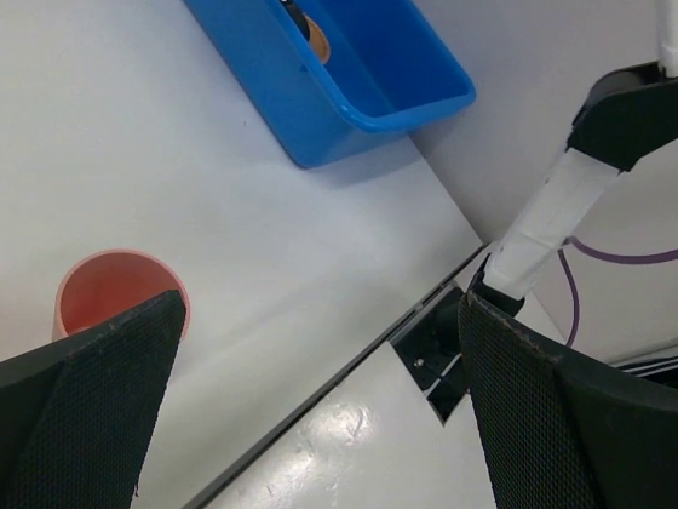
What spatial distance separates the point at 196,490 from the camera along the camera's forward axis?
16.30 inches

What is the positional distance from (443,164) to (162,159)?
54.2 cm

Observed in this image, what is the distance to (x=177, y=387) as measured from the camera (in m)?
0.442

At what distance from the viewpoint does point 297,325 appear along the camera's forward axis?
553 millimetres

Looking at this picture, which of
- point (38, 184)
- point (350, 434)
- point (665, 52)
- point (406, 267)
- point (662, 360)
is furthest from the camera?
point (662, 360)

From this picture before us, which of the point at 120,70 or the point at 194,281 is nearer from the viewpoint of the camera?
the point at 194,281

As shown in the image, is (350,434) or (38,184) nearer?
(38,184)

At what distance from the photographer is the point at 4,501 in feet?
0.235

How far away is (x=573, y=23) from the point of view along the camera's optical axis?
696 millimetres

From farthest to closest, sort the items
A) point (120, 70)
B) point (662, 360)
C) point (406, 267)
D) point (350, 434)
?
point (662, 360) → point (406, 267) → point (120, 70) → point (350, 434)

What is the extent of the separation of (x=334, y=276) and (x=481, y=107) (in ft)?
1.410

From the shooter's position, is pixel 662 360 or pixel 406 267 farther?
pixel 662 360

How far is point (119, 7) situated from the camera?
60.2cm

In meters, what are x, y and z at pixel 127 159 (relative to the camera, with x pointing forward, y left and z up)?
(0.514, 0.231, 0.104)

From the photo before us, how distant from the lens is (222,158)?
59.6cm

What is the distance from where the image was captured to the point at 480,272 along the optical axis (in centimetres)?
59.2

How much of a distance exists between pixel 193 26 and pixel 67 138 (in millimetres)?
290

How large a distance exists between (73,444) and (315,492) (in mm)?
433

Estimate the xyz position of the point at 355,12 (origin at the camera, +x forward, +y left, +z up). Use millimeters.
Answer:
(860, -30, 443)

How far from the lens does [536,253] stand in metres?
0.534

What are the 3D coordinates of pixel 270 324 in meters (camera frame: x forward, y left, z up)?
(0.531, 0.076, -0.077)

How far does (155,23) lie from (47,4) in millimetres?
130
